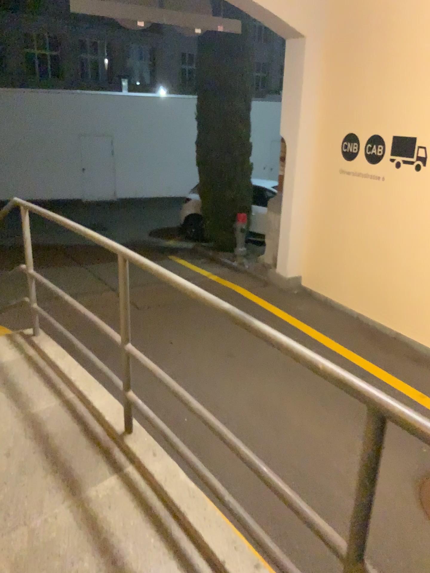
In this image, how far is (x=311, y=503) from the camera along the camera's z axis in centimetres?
304

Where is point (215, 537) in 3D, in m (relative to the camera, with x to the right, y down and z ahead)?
(0.00, 0.95, 1.77)

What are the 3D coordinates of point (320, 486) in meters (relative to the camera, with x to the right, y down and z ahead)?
(0.71, 1.38, 3.23)

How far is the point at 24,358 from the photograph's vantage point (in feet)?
9.90

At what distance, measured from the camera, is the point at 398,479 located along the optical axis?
3486 mm

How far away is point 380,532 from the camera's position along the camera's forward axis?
9.92ft

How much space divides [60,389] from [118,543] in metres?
1.13

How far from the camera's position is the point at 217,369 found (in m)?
4.76

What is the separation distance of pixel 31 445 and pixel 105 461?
0.37 m

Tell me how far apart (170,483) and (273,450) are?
177cm

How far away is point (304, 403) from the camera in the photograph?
4176mm

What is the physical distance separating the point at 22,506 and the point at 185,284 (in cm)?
114

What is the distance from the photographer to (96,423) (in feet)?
7.87

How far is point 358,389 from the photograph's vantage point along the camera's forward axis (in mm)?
1035

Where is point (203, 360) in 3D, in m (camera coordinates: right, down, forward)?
(-0.11, 0.82, 4.92)

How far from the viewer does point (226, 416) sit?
406 cm

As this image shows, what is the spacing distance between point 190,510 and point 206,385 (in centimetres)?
264
